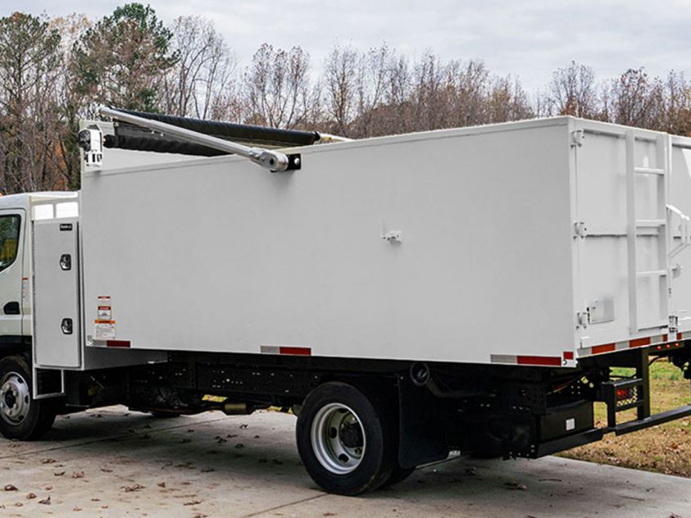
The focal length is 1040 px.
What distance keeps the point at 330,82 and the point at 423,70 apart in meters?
4.88

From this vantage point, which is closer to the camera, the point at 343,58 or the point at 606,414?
the point at 606,414

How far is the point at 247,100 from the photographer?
4928 cm

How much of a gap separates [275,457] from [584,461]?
307cm

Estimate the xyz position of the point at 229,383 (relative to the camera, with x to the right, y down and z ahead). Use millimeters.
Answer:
(-1093, 1175, 9870)

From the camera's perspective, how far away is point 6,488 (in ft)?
30.1

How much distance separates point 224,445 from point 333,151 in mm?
4353

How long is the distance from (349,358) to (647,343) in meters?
2.34

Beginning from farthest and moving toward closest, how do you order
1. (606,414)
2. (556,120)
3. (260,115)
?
(260,115) → (606,414) → (556,120)

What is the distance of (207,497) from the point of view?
8.74 m

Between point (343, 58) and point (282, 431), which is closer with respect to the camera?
point (282, 431)

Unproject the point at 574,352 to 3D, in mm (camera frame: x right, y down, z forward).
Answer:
(1569, 638, 7139)

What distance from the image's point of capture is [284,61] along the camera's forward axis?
167 ft

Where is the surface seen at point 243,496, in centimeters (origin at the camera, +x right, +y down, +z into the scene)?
(-86, 200, 879)

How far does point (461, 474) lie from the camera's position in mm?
9540

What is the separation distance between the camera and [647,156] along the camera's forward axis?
8167 mm

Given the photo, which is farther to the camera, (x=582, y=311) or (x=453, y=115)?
(x=453, y=115)

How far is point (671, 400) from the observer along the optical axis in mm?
9164

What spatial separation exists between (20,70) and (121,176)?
134 feet

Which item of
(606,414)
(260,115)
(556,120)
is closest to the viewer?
(556,120)

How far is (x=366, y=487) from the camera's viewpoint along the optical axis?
8.44 meters

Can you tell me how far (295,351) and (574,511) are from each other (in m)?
2.58

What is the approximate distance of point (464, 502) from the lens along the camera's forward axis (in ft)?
27.6
